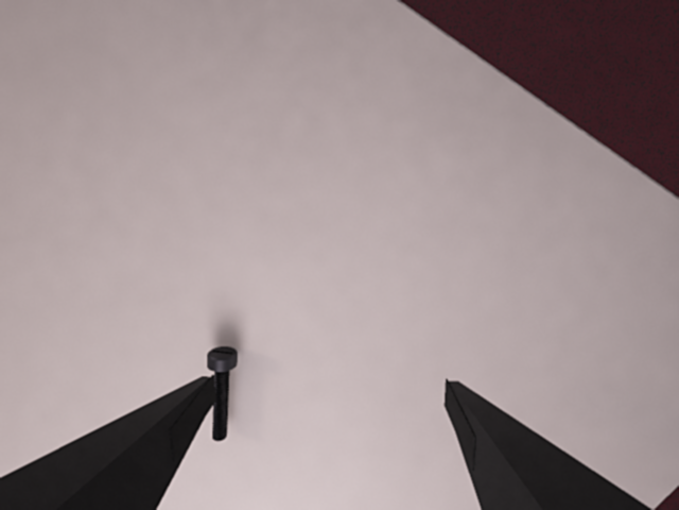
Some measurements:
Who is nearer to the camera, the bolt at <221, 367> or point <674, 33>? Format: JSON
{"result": "bolt at <221, 367>"}
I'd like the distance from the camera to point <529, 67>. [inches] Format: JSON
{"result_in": 39.8}
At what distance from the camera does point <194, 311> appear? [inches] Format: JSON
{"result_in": 8.9}
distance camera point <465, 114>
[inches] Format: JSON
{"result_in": 7.6}
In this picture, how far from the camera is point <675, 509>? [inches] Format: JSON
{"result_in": 48.4}
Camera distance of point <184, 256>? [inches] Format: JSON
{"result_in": 8.6}
